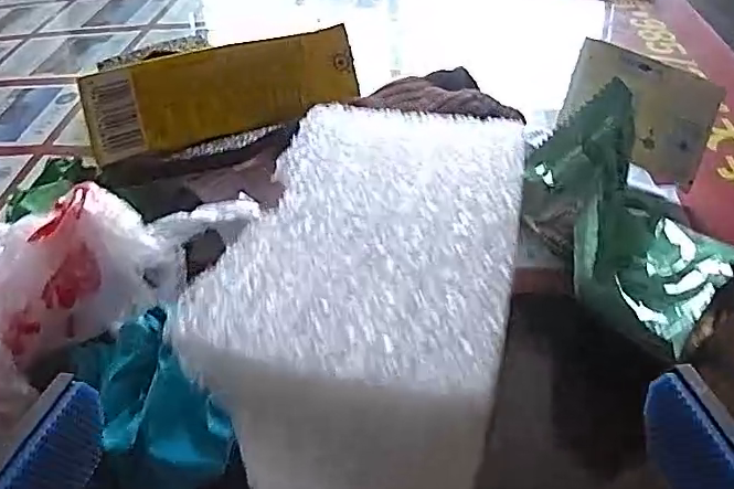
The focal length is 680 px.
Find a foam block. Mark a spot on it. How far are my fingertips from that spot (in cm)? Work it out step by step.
Where the fingertips would meet: pixel (376, 372), depth ≈ 12.9 cm
Foam block: pixel (374, 307), depth ≈ 11.5 cm
Forward = object depth - fingertip depth = 11.5 - 12.9 = -1.4 cm
Right of the fingertips ≈ 0.0 cm
Down from the fingertips ≈ -1.6 cm
Straight-line distance = √(forward² + right² + down²) = √((-1.4)² + 0.0² + (-1.6)²) = 2.1 cm
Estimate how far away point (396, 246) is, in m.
0.126
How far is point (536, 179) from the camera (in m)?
0.222
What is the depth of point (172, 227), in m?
0.203
